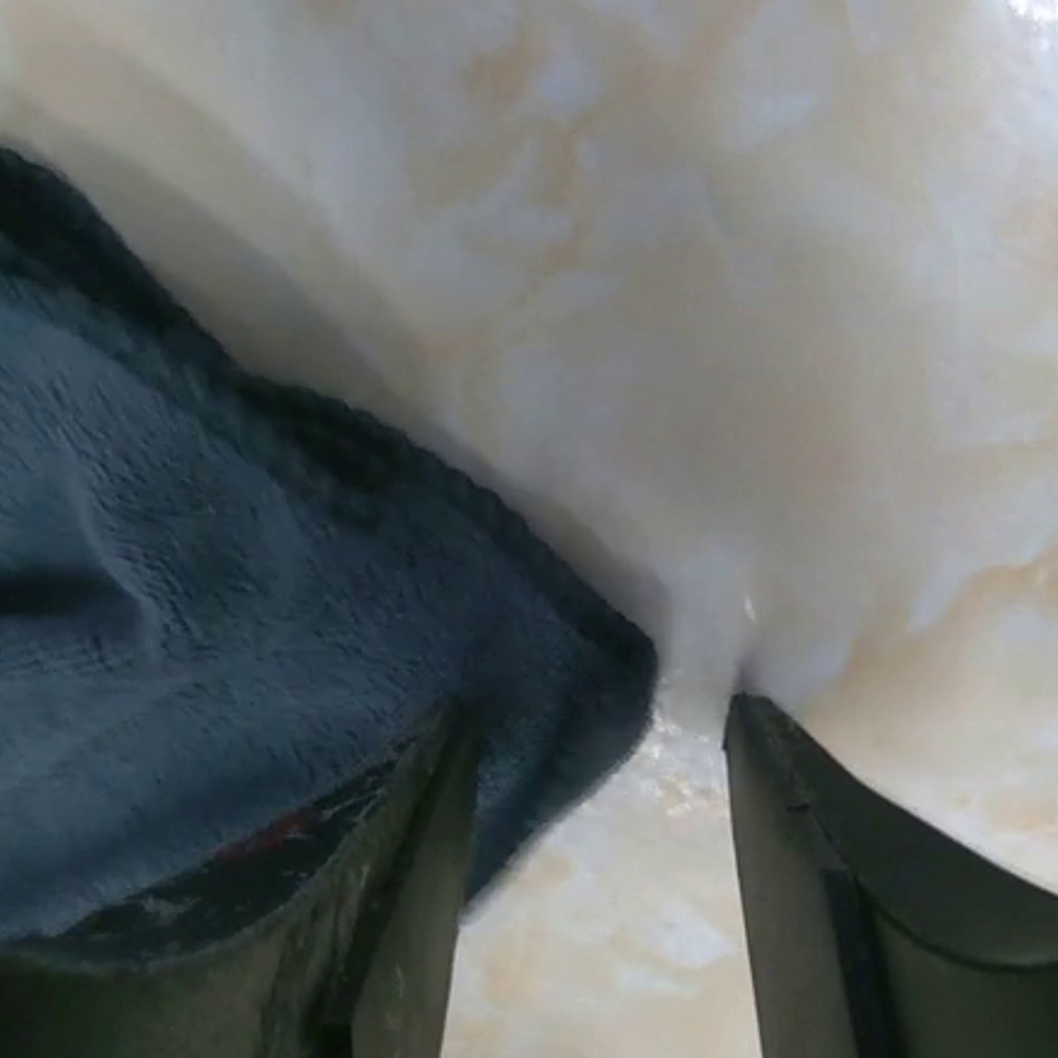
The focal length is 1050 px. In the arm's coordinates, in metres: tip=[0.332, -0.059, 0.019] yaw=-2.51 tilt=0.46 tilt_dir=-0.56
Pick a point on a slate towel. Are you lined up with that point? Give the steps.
Slate towel: pixel (95, 590)
Spot straight below the gripper: (610, 708)
Offset right in the image ≈ -0.074 m
Offset up in the image ≈ 0.014 m
Image right, in the arm's axes = (cos(yaw), sin(yaw)) = (cos(-2.51), sin(-2.51)) = (-0.807, -0.590)
Image up, in the arm's axes = (-sin(yaw), cos(yaw)) = (0.590, -0.807)
Move = offset right * image right + offset up * image up = -0.074 * (-0.807, -0.590) + 0.014 * (0.590, -0.807) = (0.068, 0.032) m
New position = tip + move = (0.332, -0.059) + (0.068, 0.032) = (0.400, -0.027) m
Length of the move = sqrt(0.068^2 + 0.032^2) = 0.075 m
Lined up (within 0.02 m)? 0.075 >= 0.02, so no
